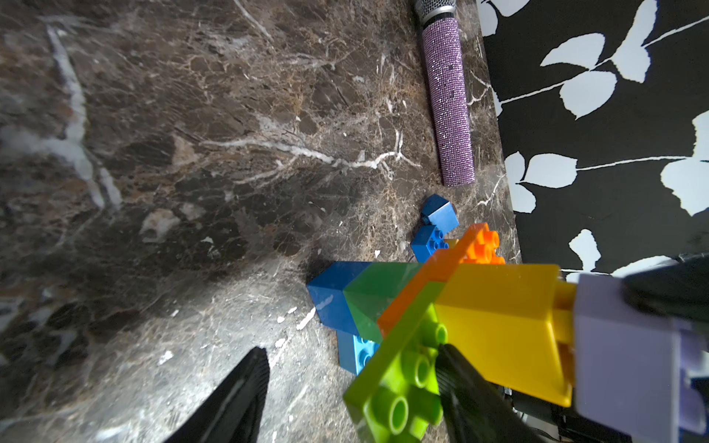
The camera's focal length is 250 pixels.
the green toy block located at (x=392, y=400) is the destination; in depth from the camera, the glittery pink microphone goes closer
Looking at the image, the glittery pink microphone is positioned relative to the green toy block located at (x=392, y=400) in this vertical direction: up.
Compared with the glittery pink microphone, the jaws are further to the left in the image.
